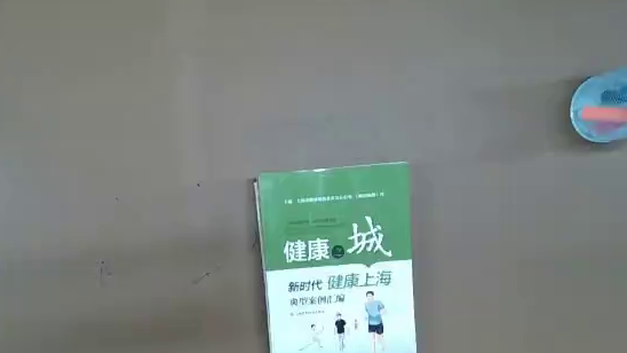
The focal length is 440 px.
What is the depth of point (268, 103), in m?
0.54
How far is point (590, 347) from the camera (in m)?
0.57
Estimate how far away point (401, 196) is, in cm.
50.9
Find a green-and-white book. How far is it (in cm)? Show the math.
Position in the image: (340, 266)
Endpoints: (263, 273), (412, 264)
Apparent size = √((412 - 263)² + (273 - 264)²) = 149 px
True size ≈ 17.6 cm
Distance = focal length × true size / apparent size = 440 × 17.6 / 149 = 52.0 cm
